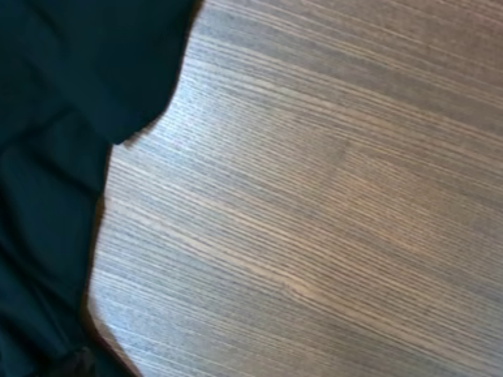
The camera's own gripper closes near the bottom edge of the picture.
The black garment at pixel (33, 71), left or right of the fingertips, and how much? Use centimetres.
Just about 15.5 cm to the left.

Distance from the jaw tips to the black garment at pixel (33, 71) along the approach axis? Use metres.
0.182 m from the fingertips.

